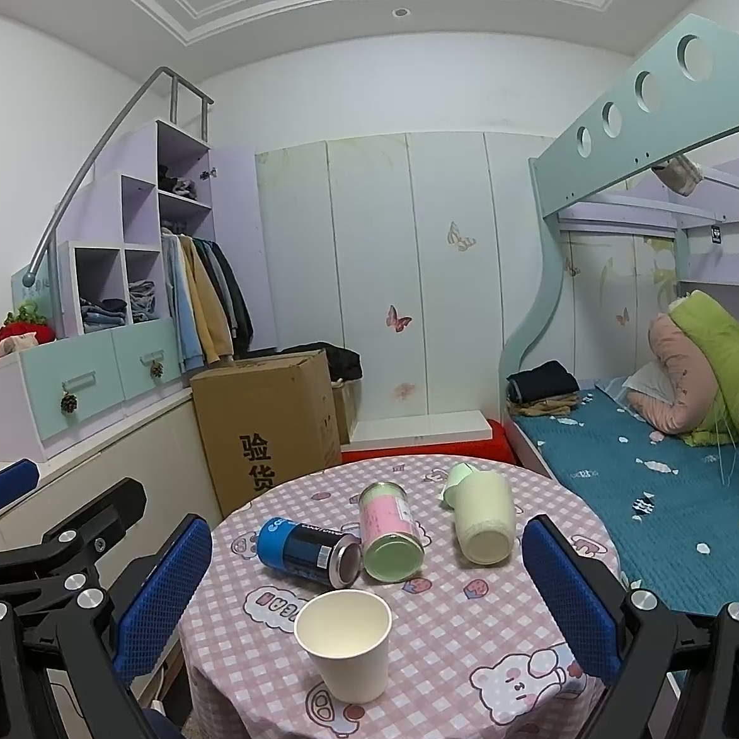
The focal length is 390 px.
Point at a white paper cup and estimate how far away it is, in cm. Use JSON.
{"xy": [344, 627], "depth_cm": 28.8}
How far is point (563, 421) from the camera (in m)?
1.52
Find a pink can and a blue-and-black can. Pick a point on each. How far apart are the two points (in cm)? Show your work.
Pink can: pixel (394, 552), depth ≈ 40.3 cm
Blue-and-black can: pixel (302, 550), depth ≈ 40.7 cm
Offset across the image ≈ 10.0 cm
Depth offset = 40.7 − 40.3 = 0.4 cm
Distance = √(offset across the image² + depth offset²) = √(10.0² + 0.4²) = 10.0 cm
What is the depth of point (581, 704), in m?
0.23
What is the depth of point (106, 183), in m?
0.99
